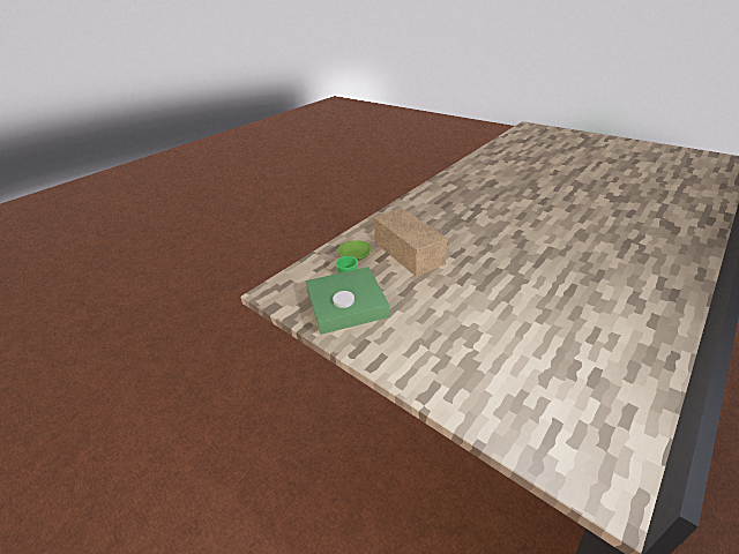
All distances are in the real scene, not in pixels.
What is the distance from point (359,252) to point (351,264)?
10 cm
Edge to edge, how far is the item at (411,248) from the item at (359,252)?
4 cm
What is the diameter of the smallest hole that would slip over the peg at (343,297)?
5 cm
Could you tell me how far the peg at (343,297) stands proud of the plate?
1 cm
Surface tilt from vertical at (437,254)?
0 deg
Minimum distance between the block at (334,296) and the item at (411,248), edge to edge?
11 cm
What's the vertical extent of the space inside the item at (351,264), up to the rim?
4 cm
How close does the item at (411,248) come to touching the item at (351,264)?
13 cm
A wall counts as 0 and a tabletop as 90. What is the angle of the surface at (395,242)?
1 deg
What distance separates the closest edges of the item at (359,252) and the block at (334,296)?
7 cm
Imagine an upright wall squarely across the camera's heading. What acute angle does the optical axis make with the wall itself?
53 deg
